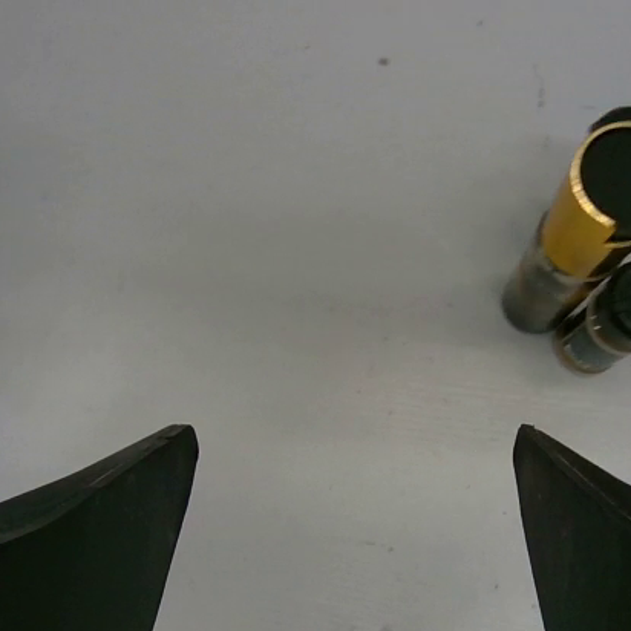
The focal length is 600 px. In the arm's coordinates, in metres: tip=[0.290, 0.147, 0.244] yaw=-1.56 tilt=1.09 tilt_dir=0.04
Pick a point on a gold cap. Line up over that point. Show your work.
Gold cap: at (591, 212)
Spot straight below the gripper: (392, 475)
Offset right in the image: about 0.080 m
Offset up in the image: about 0.089 m
Image right, in the arm's axes = (cos(yaw), sin(yaw)) = (cos(-1.56), sin(-1.56)) = (0.011, -1.000)
Image up, in the arm's axes = (-sin(yaw), cos(yaw)) = (1.000, 0.011)
Move = offset right * image right + offset up * image up = 0.080 * (0.011, -1.000) + 0.089 * (1.000, 0.011) = (0.090, -0.079) m
Goal = tip + move = (0.290, 0.147) + (0.090, -0.079) = (0.380, 0.068) m
Distance to move = sqrt(0.090^2 + (-0.079)^2) = 0.120 m
Lined up to begin with (within 0.02 m)? 0.120 >= 0.02, so no
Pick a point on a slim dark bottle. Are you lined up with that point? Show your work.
Slim dark bottle: at (624, 320)
Spot straight below the gripper: (392, 475)
Offset right in the image: about 0.112 m
Offset up in the image: about 0.068 m
Image right, in the arm's axes = (cos(yaw), sin(yaw)) = (cos(-1.56), sin(-1.56)) = (0.011, -1.000)
Image up, in the arm's axes = (-sin(yaw), cos(yaw)) = (1.000, 0.011)
Move = offset right * image right + offset up * image up = 0.112 * (0.011, -1.000) + 0.068 * (1.000, 0.011) = (0.069, -0.111) m
Goal = tip + move = (0.290, 0.147) + (0.069, -0.111) = (0.359, 0.036) m
Distance to move = sqrt(0.069^2 + (-0.111)^2) = 0.131 m
Lined up (within 0.02 m)? 0.131 >= 0.02, so no
